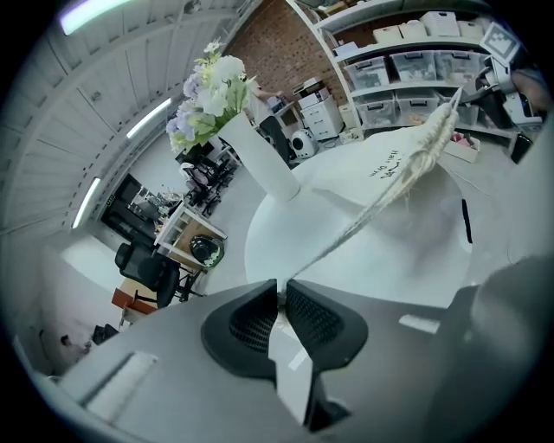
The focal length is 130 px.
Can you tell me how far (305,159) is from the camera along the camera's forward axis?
6.103 feet

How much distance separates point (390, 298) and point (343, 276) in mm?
70

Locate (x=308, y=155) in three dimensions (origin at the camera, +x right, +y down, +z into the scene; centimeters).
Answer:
(42.0, -91.9, 178.4)

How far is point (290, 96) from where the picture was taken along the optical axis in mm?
1865

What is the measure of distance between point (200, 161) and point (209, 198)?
4.709 feet

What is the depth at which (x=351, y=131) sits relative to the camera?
143.3 cm

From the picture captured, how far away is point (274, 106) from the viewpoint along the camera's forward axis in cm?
193.7

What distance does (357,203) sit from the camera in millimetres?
207

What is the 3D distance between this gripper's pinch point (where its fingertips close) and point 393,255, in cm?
14.2

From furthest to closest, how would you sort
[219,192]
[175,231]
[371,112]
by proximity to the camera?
[219,192] → [175,231] → [371,112]

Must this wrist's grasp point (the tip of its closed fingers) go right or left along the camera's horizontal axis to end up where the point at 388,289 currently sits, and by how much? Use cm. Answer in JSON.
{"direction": "right", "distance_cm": 12.6}

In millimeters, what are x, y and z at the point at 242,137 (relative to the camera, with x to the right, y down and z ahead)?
(-77, -168, 241)

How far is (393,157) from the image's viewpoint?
0.204 metres

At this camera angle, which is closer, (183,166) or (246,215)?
(246,215)

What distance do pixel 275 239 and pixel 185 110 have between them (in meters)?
0.308

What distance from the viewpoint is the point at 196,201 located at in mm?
2715

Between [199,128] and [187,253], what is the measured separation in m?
1.805

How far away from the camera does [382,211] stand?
17.5 centimetres

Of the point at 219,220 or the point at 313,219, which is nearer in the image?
the point at 313,219

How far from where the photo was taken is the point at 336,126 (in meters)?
1.617

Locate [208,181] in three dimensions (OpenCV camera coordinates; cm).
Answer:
(-179.1, -92.1, 297.3)

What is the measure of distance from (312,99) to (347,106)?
49.1 centimetres

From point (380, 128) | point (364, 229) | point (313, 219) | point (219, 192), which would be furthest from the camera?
point (219, 192)

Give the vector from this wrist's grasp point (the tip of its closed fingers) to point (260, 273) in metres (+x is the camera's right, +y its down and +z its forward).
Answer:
(-0.048, 0.062, 0.145)

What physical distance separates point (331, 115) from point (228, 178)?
339.0cm

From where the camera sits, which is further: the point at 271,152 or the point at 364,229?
the point at 271,152

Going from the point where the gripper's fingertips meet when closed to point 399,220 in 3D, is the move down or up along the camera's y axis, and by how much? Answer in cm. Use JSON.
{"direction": "up", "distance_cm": 5.0}
